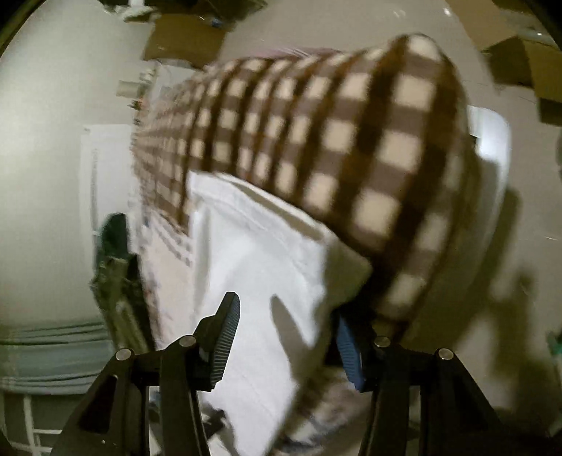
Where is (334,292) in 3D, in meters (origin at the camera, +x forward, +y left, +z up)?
(0.101, -0.025, -0.030)

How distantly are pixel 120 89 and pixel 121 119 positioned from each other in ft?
1.14

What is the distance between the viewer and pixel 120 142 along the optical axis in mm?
1789

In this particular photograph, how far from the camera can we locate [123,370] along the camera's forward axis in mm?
55

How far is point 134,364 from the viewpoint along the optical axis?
6.2 cm

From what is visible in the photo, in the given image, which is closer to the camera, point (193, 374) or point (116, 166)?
point (193, 374)

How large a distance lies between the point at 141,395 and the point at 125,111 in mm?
2662

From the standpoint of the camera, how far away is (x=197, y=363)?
73 mm

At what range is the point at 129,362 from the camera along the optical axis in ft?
0.20

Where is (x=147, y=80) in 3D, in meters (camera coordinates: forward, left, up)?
(1.705, 1.405, 1.599)

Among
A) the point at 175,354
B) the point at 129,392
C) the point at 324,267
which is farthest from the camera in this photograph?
the point at 324,267

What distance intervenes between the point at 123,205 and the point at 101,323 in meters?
2.04

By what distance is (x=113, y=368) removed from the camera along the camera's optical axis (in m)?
0.05

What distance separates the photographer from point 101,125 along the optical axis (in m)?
1.63

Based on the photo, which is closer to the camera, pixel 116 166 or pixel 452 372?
pixel 452 372

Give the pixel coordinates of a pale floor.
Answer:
(521, 219)

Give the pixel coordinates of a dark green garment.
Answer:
(114, 262)

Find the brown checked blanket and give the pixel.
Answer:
(357, 138)

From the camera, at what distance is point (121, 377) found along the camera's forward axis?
5.1 centimetres

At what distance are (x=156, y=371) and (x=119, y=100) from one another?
2.68 m
